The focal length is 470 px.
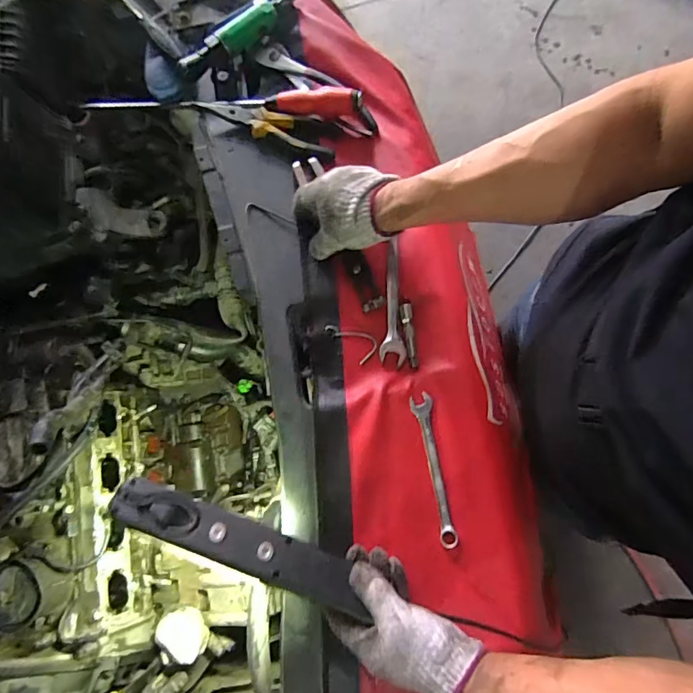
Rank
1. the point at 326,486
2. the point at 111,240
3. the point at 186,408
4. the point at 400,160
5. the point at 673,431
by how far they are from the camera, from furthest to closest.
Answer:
1. the point at 186,408
2. the point at 111,240
3. the point at 400,160
4. the point at 326,486
5. the point at 673,431

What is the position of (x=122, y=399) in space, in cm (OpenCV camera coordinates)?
(-38.5, 9.1, 81.4)

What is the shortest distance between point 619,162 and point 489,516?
370 mm

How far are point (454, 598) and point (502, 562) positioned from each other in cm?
6.9

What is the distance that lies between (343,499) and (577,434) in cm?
25.1

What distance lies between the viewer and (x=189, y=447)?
0.925 metres

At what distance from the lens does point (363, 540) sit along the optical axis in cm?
50.2

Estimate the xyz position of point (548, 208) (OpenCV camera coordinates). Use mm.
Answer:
(179, -122, 410)

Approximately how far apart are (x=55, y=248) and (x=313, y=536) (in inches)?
25.43

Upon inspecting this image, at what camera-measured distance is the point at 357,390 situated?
0.549 m

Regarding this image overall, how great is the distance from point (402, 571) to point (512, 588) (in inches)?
4.77

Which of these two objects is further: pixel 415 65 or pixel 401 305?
pixel 415 65

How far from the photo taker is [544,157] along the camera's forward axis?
0.383m

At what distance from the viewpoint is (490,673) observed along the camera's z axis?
39.5cm

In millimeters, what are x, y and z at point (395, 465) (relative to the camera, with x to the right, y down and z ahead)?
(57, 135, 535)

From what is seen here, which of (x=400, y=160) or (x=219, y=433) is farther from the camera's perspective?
(x=219, y=433)

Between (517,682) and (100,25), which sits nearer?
(517,682)

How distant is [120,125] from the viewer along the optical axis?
817mm

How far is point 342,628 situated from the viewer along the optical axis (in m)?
0.457

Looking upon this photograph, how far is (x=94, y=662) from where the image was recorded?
0.619 meters

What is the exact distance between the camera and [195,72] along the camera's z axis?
2.120 feet

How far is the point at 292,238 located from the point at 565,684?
51.7 cm

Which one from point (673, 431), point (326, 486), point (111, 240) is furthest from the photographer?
point (111, 240)
